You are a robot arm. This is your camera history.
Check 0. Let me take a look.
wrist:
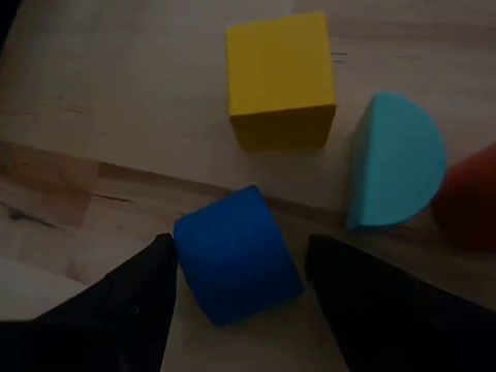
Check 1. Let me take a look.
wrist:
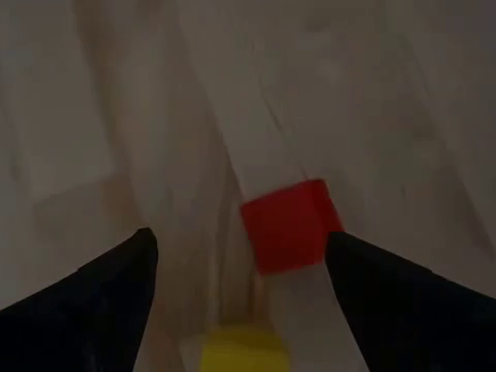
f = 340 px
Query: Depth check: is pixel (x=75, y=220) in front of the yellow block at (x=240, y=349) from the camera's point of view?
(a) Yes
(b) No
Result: b
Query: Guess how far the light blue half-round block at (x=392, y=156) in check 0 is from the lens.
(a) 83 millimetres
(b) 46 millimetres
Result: a
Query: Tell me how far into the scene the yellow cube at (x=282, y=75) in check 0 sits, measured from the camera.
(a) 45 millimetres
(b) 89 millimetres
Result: b
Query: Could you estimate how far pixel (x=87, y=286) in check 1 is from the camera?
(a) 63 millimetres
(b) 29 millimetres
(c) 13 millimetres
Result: a
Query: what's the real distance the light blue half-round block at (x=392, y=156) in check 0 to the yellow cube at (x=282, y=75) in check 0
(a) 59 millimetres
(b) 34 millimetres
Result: b
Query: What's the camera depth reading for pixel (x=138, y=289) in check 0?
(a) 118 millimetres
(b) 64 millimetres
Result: b
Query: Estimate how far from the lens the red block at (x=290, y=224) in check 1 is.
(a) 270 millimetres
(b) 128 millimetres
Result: b
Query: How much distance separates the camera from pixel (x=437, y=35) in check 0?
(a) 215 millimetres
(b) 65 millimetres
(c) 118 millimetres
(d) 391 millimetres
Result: c
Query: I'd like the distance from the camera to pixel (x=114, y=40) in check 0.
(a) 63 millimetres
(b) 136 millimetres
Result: b
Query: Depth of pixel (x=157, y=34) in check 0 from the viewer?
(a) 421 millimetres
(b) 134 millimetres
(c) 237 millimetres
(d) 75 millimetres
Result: b
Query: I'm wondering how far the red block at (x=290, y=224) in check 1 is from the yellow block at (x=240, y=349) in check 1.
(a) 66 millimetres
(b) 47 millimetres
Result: b
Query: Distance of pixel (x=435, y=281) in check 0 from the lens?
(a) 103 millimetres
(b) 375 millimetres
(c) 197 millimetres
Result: a
